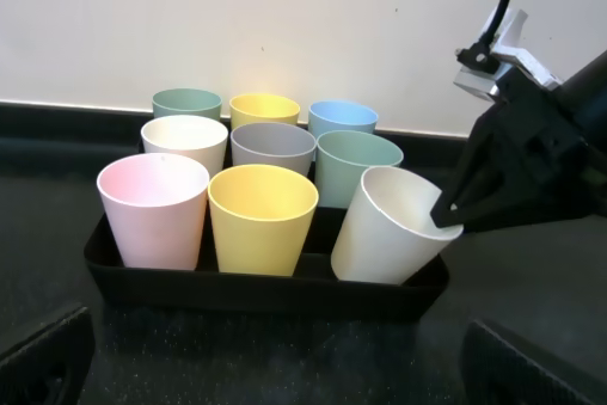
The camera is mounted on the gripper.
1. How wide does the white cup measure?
6.5 cm
